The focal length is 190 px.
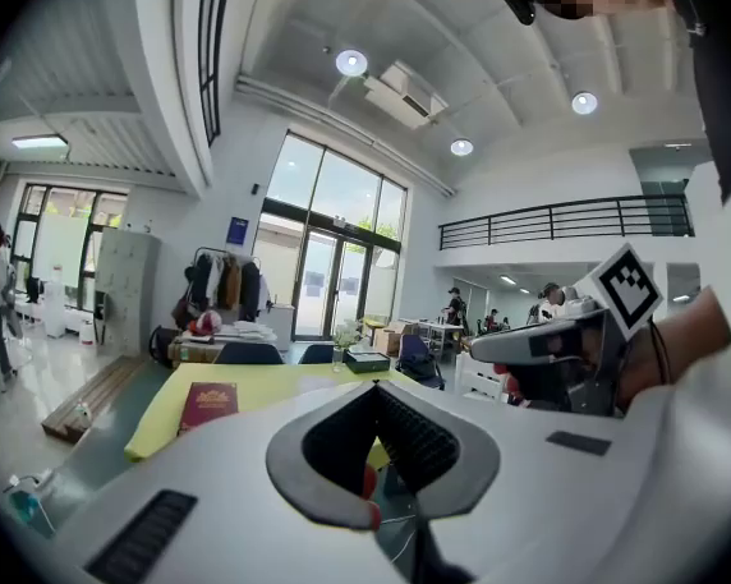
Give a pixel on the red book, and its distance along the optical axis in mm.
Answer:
(210, 407), 453 mm

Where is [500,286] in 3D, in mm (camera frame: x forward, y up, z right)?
(6105, 157, 4865)

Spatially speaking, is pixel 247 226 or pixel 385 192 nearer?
pixel 247 226

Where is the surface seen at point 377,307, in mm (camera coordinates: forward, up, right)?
(4901, -393, 309)

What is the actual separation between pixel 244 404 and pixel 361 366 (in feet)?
2.087

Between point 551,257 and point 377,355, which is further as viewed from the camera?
point 551,257

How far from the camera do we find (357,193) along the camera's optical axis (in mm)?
4422

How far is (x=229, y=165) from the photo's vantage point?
264.1 centimetres

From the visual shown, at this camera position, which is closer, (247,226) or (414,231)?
(247,226)

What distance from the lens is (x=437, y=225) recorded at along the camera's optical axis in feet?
18.075

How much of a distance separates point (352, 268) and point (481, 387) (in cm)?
370.7

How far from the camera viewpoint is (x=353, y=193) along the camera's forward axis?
4.366 meters

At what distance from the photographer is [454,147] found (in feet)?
11.812

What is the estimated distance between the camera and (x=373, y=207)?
15.400 feet

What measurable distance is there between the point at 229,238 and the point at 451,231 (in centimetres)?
547.2

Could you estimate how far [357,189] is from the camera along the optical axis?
4.406 meters

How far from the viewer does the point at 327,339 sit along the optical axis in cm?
423.5

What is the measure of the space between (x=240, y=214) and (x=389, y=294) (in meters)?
3.815
